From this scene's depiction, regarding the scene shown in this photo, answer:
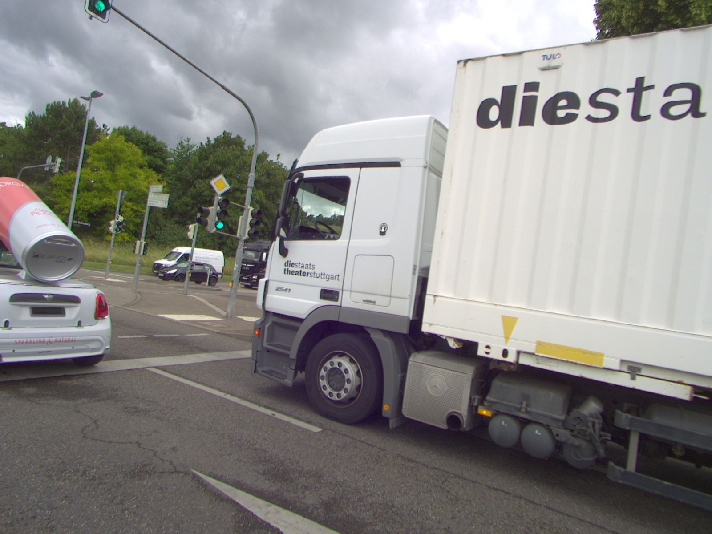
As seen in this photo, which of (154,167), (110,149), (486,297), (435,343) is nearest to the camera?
(486,297)

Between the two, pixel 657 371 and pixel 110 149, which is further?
pixel 110 149

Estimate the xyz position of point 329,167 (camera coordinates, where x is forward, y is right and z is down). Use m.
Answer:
(5.05, -0.30, -1.10)

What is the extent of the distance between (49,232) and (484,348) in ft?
14.5

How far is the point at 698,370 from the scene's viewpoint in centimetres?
315

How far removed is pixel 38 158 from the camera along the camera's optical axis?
154 feet

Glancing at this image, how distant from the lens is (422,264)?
433 cm

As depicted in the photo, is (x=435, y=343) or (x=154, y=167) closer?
(x=435, y=343)

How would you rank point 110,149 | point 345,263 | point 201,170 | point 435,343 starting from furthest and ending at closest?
1. point 201,170
2. point 110,149
3. point 435,343
4. point 345,263

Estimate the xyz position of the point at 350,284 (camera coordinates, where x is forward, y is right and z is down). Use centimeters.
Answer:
(474, -5, 19)

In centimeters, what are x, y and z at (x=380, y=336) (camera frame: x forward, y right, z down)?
(521, 29, 79)

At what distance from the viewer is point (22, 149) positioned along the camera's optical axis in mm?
46667

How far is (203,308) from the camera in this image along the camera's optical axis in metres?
14.0

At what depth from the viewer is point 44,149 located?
171ft

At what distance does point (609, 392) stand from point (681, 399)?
896 millimetres

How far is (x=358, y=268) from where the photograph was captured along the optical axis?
15.5 feet

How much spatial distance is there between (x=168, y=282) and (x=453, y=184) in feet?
77.1

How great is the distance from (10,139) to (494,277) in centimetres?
6087

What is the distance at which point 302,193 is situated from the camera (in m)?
4.85

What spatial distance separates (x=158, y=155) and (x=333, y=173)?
2633 inches

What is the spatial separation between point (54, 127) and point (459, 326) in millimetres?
57217

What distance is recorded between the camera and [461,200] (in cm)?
465

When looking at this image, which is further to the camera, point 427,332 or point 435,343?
point 435,343
